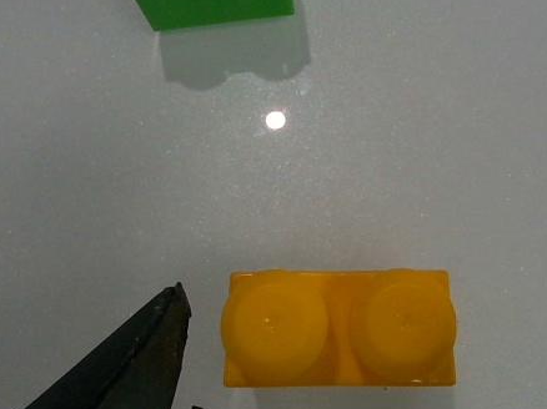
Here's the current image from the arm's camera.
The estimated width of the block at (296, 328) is 2.8 cm.
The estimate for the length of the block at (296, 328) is 5.6 cm.
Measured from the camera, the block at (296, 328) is 11.7 cm away.
